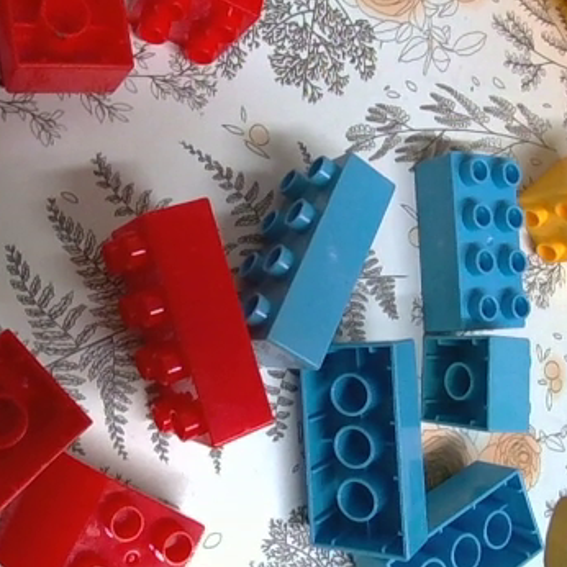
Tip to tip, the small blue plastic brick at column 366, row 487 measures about 62 millimetres.
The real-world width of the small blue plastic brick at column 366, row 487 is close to 36 millimetres.
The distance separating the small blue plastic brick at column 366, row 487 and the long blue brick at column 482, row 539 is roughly 50 millimetres.
